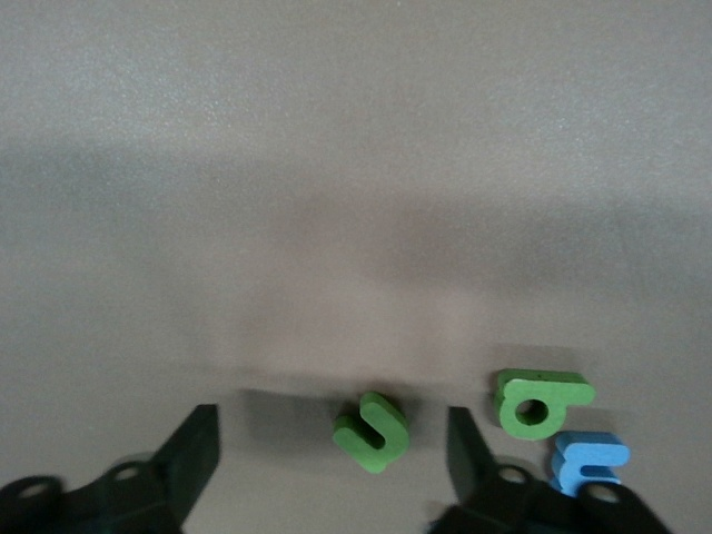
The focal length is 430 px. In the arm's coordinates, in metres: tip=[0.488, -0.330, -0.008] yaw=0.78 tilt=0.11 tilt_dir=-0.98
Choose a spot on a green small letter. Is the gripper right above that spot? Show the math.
Green small letter: pixel (373, 431)
Going straight down, the gripper lands at: (332, 434)
Offset right in the image ≈ 0.016 m
Offset up in the image ≈ 0.001 m
Image right, in the arm's axes = (cos(yaw), sin(yaw)) = (cos(0.78), sin(0.78)) = (0.711, 0.703)
Image up, in the arm's axes = (-sin(yaw), cos(yaw)) = (-0.703, 0.711)
Move = offset right × image right + offset up × image up = 0.016 × (0.711, 0.703) + 0.001 × (-0.703, 0.711) = (0.011, 0.012) m
New position = tip + move = (0.488, -0.330) + (0.011, 0.012) = (0.499, -0.318) m
Distance to move = √(0.011² + 0.012²) = 0.016 m
Lined up (within 0.02 m)? 0.016 < 0.02, so yes
